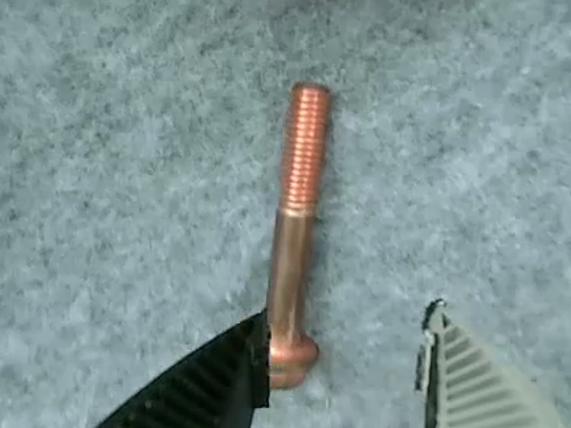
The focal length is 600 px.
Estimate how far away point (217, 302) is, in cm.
16.2
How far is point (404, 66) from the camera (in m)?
0.14
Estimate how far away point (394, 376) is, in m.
0.17
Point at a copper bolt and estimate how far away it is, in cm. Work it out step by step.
Position in the image: (294, 232)
Opposite edges: (289, 387), (305, 84)
Apparent size = √((305 - 289)² + (387 - 84)²) = 303 px
Real size ≈ 7.5 cm
Distance = focal length × real size / apparent size = 600 × 7.5 / 303 = 14.9 cm
